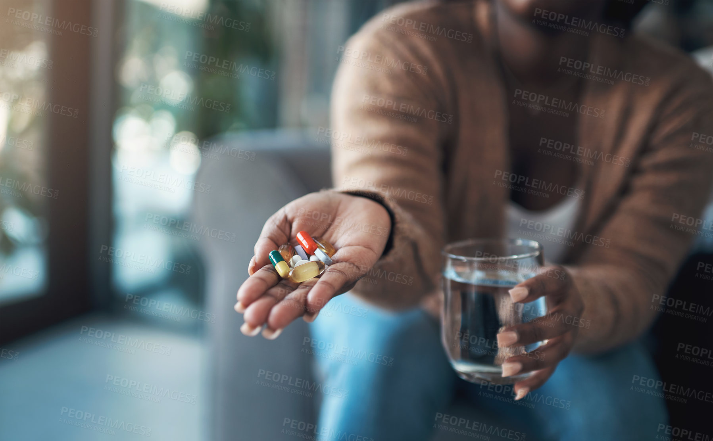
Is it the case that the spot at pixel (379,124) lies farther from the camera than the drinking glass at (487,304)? Yep.
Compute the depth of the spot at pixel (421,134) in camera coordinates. 59.5 centimeters.
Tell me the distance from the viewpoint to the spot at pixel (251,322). 32.0 centimeters.
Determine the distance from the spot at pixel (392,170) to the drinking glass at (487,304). 19.5 centimeters.
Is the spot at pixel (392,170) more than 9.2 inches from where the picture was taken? Yep.
